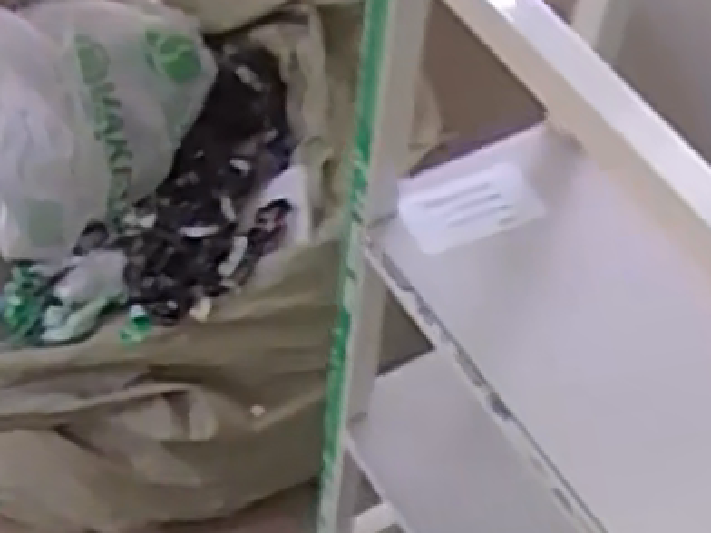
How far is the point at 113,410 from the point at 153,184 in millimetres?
286

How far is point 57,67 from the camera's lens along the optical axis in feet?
4.74

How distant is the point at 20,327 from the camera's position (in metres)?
1.43

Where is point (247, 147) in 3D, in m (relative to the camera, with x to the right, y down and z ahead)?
(-0.135, -0.149, 1.555)

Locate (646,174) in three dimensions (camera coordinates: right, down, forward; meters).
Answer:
(0.141, -0.045, 0.595)

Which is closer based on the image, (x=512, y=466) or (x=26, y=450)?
(x=512, y=466)

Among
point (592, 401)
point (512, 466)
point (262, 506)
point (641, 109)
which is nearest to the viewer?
point (641, 109)

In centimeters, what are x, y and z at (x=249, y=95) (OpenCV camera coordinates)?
(-13.2, -21.5, 155.4)

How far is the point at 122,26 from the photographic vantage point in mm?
1540

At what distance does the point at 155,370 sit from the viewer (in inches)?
55.32

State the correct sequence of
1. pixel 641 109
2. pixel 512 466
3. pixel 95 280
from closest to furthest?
pixel 641 109 → pixel 512 466 → pixel 95 280

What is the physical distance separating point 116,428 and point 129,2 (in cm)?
53.2

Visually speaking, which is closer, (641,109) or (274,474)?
(641,109)

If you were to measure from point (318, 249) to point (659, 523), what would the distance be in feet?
1.93

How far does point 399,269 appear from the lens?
2.866 feet

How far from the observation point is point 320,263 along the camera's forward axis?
1.40 meters

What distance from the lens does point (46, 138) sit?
145.4 centimetres

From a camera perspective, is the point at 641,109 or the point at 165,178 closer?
the point at 641,109

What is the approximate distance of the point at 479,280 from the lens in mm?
866

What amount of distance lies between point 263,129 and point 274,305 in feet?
0.86

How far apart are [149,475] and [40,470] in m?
0.16

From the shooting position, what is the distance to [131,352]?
1393mm

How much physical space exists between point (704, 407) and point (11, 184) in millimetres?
853
